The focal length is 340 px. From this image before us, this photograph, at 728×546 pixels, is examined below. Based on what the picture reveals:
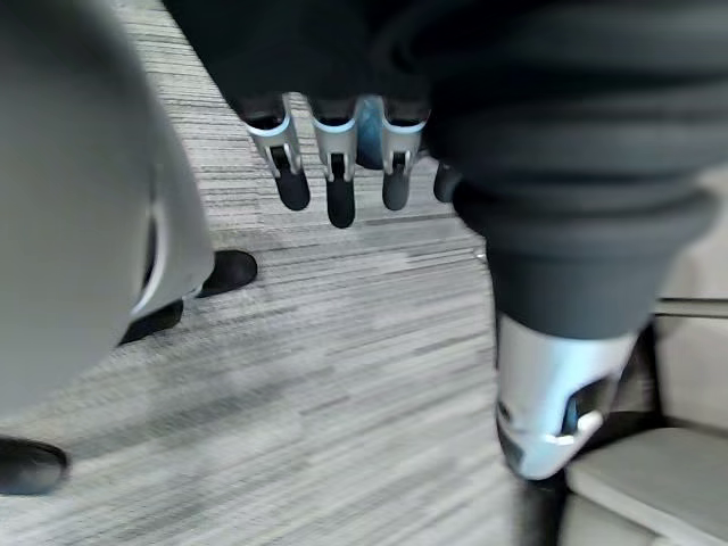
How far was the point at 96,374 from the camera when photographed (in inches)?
18.20

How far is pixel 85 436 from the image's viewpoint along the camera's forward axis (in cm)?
45.4

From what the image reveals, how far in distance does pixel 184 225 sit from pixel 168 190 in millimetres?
27

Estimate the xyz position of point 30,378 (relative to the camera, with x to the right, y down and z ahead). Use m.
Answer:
(-0.090, 0.025, 0.089)

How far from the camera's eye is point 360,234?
66.2 centimetres

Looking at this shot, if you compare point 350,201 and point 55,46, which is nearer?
point 55,46

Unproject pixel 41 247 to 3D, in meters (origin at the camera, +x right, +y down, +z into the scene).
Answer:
(-0.076, -0.008, 0.078)

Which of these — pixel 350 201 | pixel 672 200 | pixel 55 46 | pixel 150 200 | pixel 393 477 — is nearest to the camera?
pixel 672 200

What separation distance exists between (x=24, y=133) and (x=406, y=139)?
0.353ft

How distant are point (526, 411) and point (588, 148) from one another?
5.3 centimetres

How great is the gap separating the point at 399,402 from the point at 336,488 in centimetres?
19.2

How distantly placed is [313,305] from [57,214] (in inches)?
21.05

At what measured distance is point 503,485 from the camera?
2.705ft

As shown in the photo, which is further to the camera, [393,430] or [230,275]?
[393,430]

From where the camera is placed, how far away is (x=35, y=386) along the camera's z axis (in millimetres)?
93

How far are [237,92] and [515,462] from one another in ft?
0.367

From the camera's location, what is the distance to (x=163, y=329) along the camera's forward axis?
0.495 metres

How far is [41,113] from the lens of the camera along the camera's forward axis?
0.072 metres

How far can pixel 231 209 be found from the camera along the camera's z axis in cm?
55.1

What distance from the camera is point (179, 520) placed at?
501 millimetres

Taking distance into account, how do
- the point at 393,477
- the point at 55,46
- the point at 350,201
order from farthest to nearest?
the point at 393,477 → the point at 350,201 → the point at 55,46

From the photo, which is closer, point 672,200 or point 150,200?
point 672,200

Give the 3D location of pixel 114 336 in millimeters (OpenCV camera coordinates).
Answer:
(-90, 19, 120)
